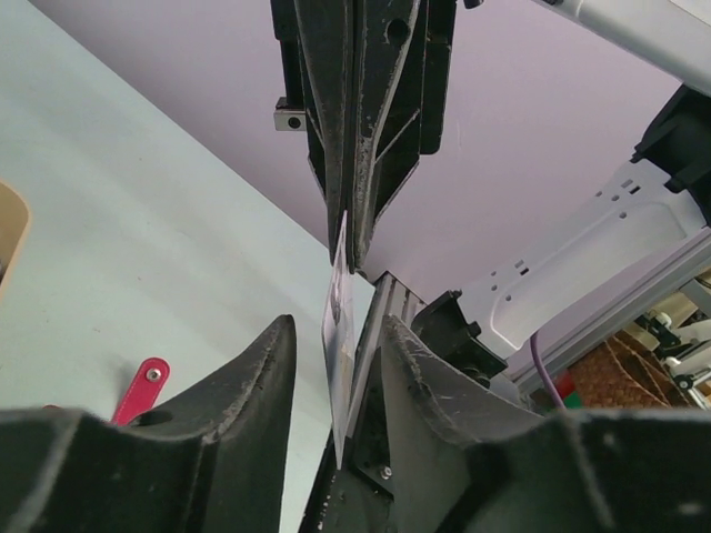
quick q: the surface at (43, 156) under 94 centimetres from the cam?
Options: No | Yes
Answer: Yes
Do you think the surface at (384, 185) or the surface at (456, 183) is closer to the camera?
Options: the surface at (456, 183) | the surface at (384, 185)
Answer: the surface at (384, 185)
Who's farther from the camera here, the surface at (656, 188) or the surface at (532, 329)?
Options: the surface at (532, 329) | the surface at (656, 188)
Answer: the surface at (532, 329)
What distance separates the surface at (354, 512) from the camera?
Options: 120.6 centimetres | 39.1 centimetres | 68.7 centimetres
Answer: 39.1 centimetres
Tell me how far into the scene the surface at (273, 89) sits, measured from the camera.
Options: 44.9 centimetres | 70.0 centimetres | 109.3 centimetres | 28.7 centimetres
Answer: 70.0 centimetres
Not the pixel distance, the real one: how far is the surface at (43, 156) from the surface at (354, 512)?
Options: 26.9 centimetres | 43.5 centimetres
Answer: 43.5 centimetres
